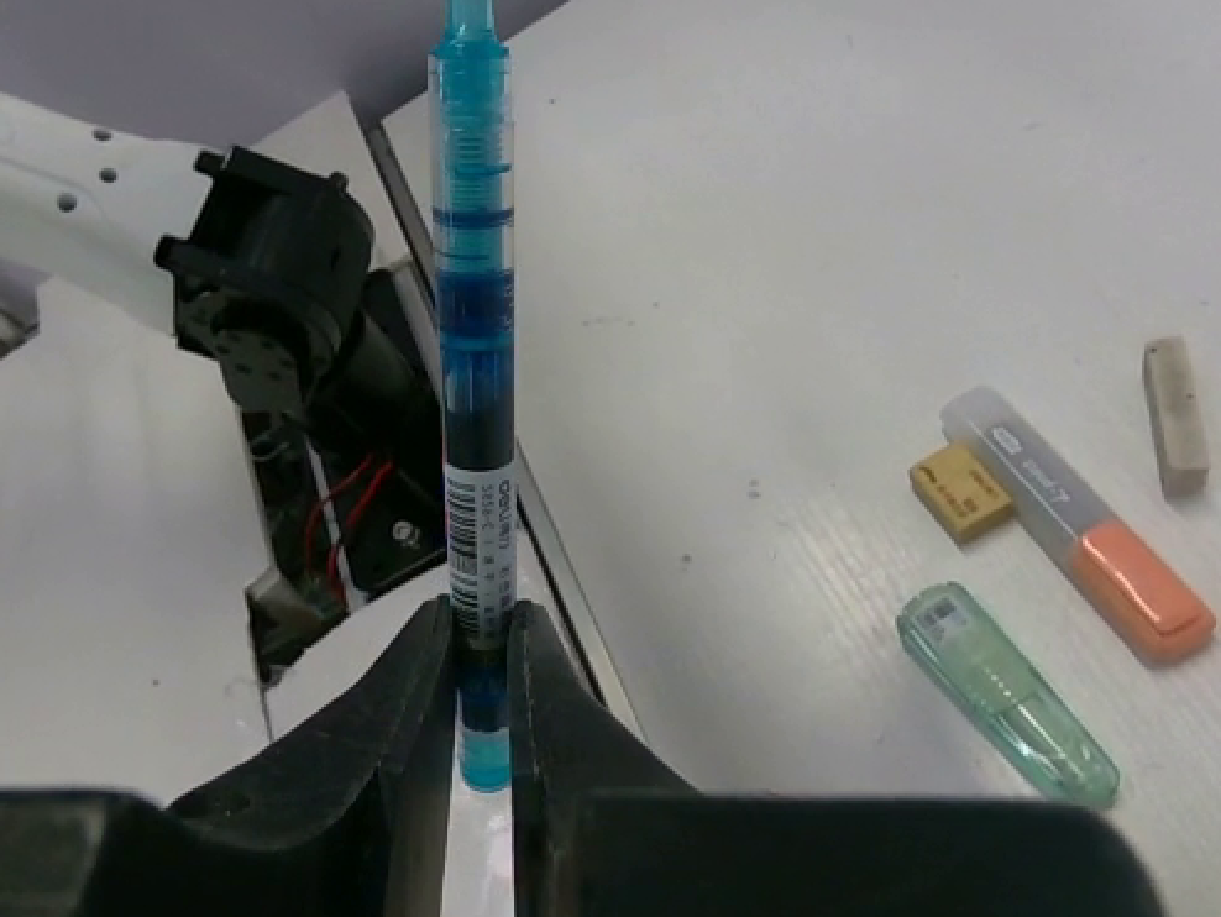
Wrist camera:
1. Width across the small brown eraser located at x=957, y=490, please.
2.3 centimeters.
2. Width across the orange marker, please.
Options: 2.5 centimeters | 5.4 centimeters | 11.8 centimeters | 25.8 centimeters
2.5 centimeters
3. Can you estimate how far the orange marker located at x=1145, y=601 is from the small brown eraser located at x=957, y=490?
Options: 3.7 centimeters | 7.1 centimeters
7.1 centimeters
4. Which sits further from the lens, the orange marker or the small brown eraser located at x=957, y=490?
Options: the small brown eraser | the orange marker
the small brown eraser
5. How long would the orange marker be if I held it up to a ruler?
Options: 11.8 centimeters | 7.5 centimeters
11.8 centimeters
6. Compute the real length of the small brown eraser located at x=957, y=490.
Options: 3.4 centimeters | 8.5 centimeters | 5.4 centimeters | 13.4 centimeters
3.4 centimeters
